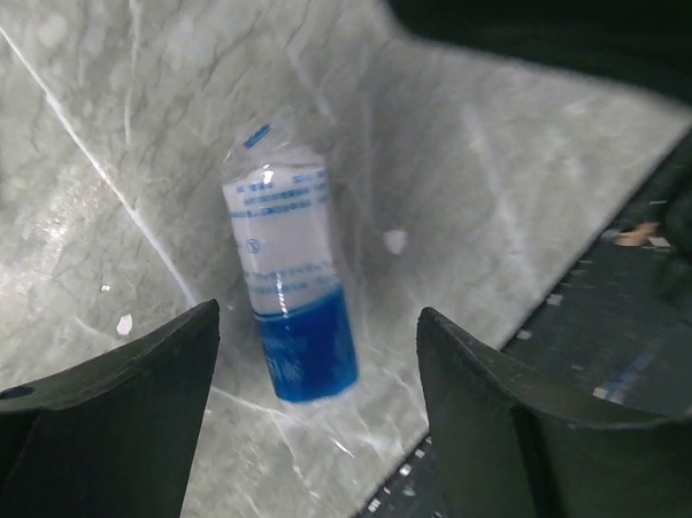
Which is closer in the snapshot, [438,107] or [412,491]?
[438,107]

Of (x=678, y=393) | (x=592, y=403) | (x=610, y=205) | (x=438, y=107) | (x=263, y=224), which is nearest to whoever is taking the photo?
(x=592, y=403)

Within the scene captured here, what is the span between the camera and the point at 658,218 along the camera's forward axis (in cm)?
20.4

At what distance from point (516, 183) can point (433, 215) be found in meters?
0.038

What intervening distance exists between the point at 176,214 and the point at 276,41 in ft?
0.224

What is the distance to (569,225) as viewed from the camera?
197mm

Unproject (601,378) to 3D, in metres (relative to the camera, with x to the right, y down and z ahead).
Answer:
(0.125, 0.058, 0.221)

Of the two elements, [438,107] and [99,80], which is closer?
[99,80]

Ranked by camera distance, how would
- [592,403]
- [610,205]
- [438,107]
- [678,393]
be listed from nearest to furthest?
[592,403] < [438,107] < [610,205] < [678,393]

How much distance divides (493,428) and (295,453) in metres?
0.136

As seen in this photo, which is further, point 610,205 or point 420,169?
point 610,205

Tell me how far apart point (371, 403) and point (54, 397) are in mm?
143

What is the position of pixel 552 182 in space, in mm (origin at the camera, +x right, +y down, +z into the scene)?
(86, -32, 189)

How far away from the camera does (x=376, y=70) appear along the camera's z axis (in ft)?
0.529

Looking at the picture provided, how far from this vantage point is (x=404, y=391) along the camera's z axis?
19.7 centimetres

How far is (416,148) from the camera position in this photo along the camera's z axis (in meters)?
0.172

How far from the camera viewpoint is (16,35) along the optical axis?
0.133m

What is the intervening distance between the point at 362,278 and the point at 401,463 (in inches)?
3.66

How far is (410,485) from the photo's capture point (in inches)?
8.28

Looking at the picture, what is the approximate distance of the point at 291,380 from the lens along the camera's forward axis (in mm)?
150

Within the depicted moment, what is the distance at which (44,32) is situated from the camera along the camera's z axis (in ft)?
0.442

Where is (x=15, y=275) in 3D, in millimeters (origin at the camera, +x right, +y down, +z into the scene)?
(-113, 5, 149)

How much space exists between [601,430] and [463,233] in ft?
0.471
